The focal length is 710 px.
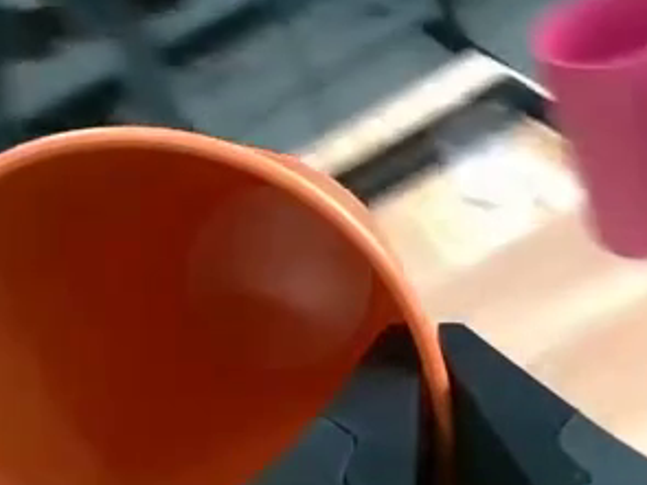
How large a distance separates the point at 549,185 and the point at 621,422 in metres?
0.403

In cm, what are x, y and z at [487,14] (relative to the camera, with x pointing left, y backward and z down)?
(-75.1, -318.4, -103.7)

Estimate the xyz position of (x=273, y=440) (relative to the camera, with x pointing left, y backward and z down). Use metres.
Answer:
(0.010, -0.144, 0.040)

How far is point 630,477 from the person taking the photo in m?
0.061

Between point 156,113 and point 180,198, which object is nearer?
point 180,198

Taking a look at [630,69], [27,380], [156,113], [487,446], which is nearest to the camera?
[487,446]

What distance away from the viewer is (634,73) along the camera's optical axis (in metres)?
0.306

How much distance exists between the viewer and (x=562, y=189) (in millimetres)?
676

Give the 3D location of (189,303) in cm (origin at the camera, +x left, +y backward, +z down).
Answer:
(2.7, -14.8, 1.3)

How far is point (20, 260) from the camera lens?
11.6 cm

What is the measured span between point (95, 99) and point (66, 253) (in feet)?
3.501

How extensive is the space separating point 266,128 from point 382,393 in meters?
3.106

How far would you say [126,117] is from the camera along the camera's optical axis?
1.151 metres

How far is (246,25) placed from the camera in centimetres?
115.0

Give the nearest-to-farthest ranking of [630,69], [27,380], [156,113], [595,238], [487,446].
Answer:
[487,446] < [27,380] < [630,69] < [595,238] < [156,113]

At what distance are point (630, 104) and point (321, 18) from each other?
3.683m

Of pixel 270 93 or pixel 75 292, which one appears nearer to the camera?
pixel 75 292

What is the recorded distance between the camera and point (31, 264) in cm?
11.9

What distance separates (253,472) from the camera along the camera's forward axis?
0.460 ft

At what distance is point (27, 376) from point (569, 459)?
9.5 centimetres

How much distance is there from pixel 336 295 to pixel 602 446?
0.263 ft

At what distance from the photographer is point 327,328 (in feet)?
0.477

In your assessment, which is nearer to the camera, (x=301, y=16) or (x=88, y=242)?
(x=88, y=242)
